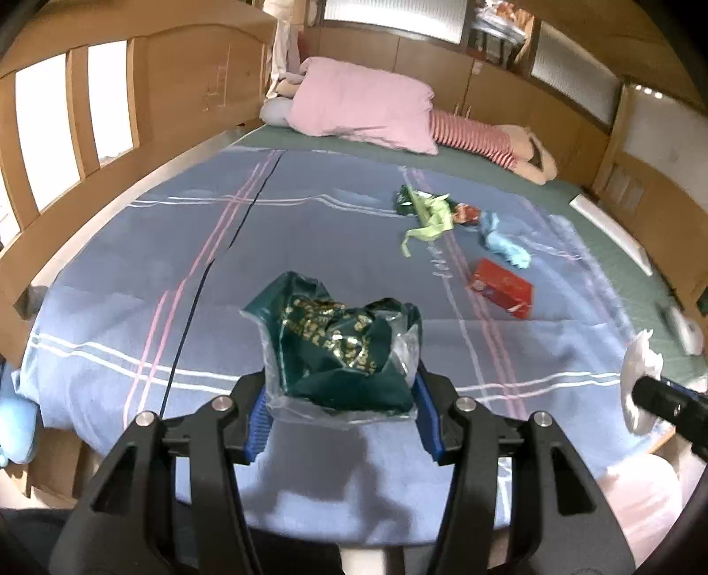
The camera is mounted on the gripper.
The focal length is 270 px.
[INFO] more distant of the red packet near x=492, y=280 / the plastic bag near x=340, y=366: red packet
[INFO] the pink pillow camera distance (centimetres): 73
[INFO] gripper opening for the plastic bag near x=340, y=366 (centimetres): 5
